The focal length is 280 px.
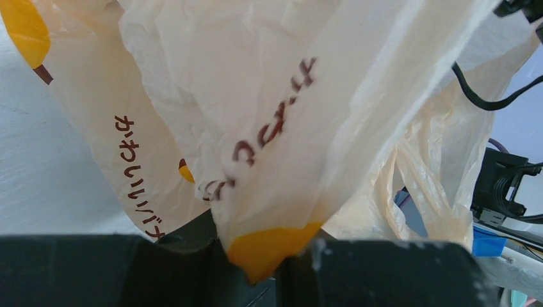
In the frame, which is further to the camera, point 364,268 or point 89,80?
point 89,80

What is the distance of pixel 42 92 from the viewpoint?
0.128 meters

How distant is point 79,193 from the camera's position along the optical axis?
0.488 feet

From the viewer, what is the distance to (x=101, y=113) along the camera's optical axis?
141 millimetres

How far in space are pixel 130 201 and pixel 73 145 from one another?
4.2 cm

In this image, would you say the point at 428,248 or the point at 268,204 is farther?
the point at 268,204

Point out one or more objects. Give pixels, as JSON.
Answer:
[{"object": "bag", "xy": [256, 96]}]

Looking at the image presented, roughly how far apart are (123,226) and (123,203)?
0.022 m

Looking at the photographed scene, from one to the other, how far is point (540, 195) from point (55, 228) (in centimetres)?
41.0

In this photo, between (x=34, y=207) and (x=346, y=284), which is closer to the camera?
(x=346, y=284)

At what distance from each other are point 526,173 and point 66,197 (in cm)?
40.5

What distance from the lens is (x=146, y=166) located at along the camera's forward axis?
163 mm

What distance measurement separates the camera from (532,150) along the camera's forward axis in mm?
517

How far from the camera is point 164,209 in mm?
174

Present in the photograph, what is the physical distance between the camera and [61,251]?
32 mm

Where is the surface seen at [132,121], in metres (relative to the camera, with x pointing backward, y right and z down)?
(-0.153, -0.076, -0.020)

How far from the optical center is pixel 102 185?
15.6 cm

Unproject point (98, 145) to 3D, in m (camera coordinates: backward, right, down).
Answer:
(-0.143, -0.089, -0.006)
